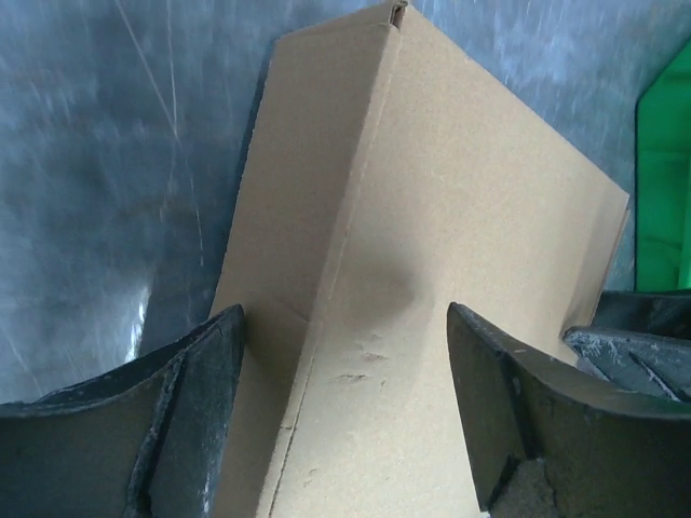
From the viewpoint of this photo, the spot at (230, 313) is 0.13 m away.
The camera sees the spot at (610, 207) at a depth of 0.27 m.
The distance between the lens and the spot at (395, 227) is 0.13 m.
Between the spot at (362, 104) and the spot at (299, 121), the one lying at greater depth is the spot at (299, 121).
